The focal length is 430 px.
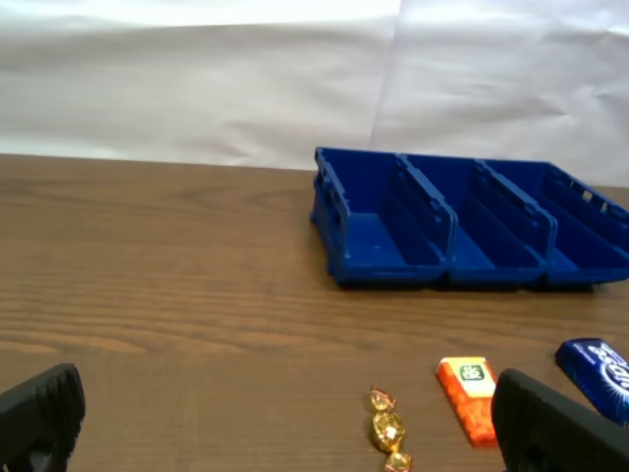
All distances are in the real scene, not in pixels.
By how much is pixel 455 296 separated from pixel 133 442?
1.001 feet

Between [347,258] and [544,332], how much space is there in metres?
0.187

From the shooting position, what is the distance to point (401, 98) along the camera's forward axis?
59.2cm

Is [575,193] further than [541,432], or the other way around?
[575,193]

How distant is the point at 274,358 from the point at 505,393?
0.245m

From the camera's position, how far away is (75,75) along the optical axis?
51.2cm

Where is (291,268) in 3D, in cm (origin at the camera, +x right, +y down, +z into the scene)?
(-2.4, 3.2, 42.2)

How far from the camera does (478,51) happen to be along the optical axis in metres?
0.577

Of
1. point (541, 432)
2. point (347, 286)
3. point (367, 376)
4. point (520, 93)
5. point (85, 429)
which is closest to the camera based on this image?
point (541, 432)

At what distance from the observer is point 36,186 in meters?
0.481

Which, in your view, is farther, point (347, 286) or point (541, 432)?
point (347, 286)

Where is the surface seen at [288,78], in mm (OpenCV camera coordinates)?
(-34, -206, 555)

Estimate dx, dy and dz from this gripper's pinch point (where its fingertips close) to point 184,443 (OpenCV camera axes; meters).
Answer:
(-0.071, 0.090, 0.154)

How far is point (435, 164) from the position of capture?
0.513 metres

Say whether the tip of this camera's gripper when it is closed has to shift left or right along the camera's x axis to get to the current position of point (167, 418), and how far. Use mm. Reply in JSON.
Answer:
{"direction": "left", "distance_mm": 86}

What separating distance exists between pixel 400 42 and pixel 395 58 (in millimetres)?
19

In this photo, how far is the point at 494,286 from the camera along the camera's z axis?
0.439 m

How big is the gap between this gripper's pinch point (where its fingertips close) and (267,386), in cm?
21.4

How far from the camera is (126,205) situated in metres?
0.476

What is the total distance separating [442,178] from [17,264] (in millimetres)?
462

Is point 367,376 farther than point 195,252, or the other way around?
point 195,252

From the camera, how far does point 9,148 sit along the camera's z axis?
54.4cm

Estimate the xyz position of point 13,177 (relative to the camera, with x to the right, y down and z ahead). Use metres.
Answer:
(-0.374, -0.072, 0.495)

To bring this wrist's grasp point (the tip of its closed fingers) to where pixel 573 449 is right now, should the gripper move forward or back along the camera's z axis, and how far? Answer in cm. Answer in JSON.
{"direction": "back", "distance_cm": 2.6}

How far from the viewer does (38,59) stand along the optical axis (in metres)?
0.495

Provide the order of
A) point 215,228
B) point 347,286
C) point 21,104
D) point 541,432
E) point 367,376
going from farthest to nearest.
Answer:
1. point 21,104
2. point 215,228
3. point 347,286
4. point 367,376
5. point 541,432

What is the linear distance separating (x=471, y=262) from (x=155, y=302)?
0.326 meters
